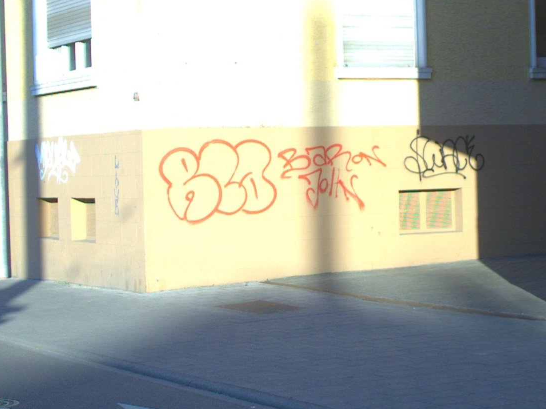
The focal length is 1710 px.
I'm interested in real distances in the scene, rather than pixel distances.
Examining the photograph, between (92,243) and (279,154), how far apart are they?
3.36 metres

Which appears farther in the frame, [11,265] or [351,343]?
[11,265]

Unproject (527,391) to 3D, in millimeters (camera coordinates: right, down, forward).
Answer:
(1766, 1292, 11913)

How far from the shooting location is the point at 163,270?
2198cm

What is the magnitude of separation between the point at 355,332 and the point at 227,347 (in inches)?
54.1

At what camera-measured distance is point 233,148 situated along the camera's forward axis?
22358 millimetres

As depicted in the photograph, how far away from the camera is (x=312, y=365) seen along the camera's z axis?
14305 millimetres

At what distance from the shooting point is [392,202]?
2336cm

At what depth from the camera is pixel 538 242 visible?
24.4m

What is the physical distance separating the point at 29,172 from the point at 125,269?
175 inches

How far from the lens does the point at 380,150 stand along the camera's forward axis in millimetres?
23312

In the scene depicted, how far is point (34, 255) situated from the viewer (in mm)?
26852

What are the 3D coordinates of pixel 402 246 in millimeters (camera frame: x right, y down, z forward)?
(1768, 564, 23433)

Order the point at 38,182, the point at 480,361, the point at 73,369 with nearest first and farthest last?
1. the point at 480,361
2. the point at 73,369
3. the point at 38,182

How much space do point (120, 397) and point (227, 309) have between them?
6.84 metres

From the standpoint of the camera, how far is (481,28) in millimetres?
24000

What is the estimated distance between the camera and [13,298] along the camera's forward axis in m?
22.3

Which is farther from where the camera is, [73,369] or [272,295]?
[272,295]

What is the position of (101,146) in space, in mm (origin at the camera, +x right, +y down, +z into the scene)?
(-2381, -800, 23843)

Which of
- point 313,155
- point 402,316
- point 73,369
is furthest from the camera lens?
point 313,155

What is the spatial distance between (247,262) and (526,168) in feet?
14.7

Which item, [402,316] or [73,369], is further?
[402,316]

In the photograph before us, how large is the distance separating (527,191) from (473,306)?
6.35 m
